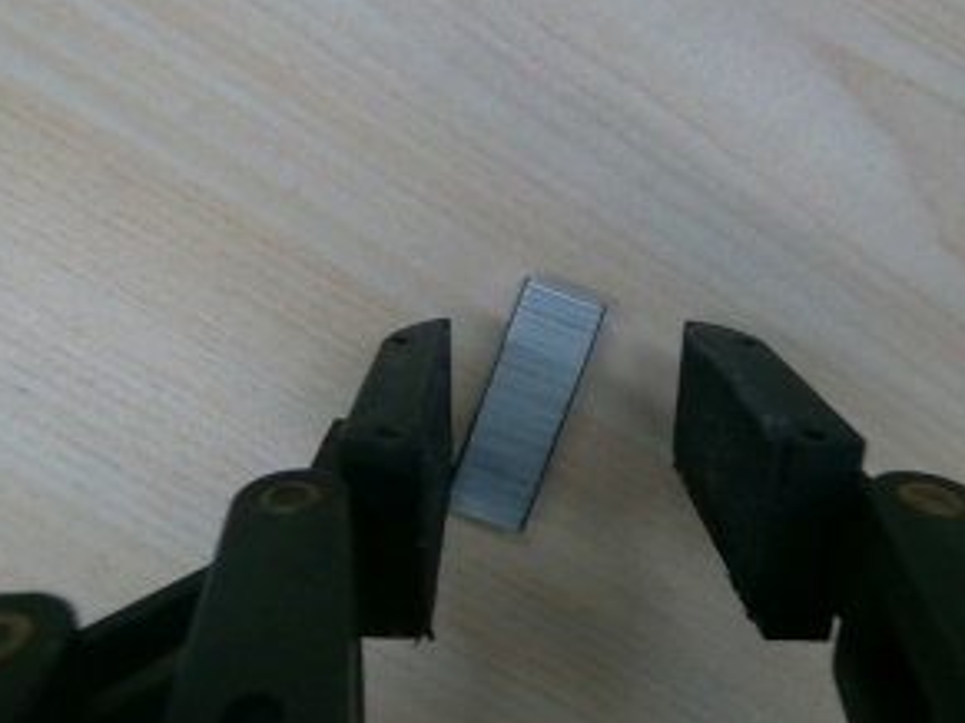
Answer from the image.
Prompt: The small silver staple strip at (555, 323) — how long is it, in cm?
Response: It measures roughly 3.7 cm.

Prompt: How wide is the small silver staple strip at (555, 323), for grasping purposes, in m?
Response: roughly 0.013 m

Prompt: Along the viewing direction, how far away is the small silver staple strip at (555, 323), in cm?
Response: Roughly 10.9 cm.

